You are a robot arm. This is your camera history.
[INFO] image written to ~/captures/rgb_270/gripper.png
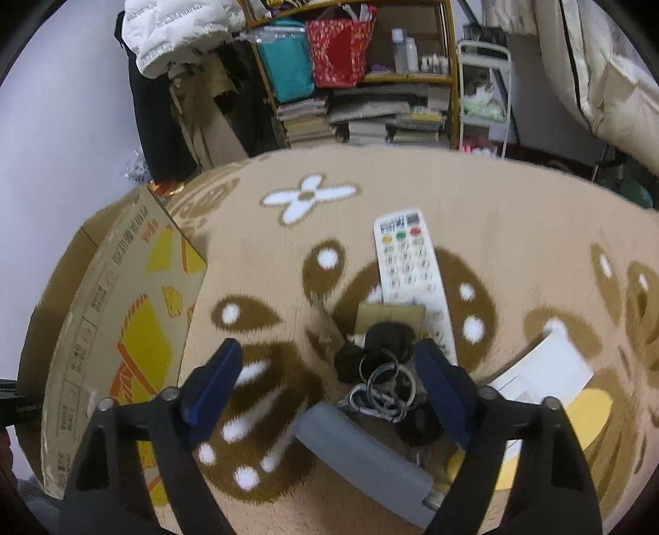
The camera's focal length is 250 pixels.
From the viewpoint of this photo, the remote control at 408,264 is 17.4 centimetres away.
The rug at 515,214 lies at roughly 20.3 centimetres from the camera.
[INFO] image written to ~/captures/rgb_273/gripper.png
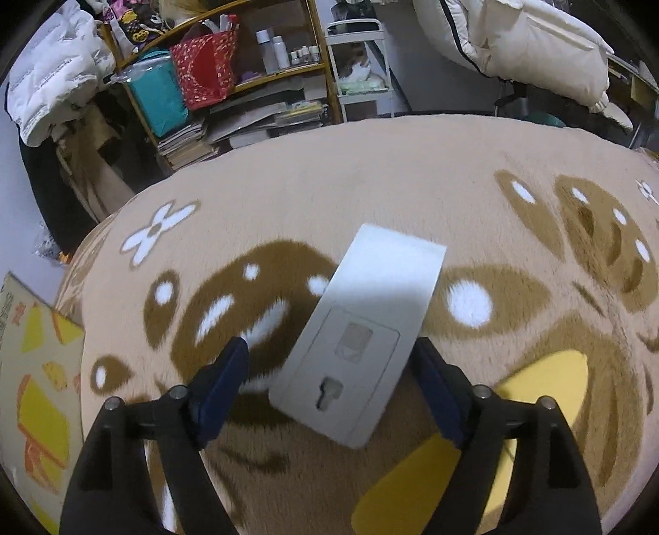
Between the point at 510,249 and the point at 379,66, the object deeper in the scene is the point at 379,66.
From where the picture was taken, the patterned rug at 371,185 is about 18.8 centimetres away.
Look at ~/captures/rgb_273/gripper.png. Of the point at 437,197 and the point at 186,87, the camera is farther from the point at 186,87.
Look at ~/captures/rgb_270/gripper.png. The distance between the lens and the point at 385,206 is 23.9 centimetres.
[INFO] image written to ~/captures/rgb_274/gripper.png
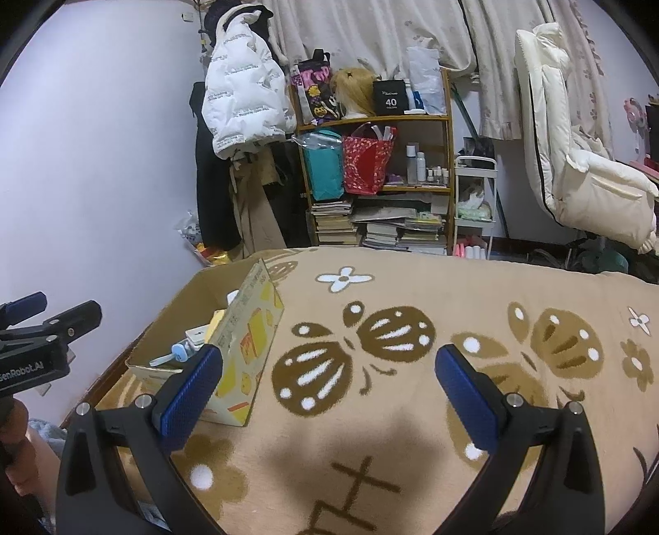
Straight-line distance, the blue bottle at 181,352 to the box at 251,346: 11.0 centimetres.
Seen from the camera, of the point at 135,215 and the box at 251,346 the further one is the point at 135,215.
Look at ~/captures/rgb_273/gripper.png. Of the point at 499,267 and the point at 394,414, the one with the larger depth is the point at 499,267.
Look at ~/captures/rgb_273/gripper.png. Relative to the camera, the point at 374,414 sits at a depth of 9.6 centimetres.
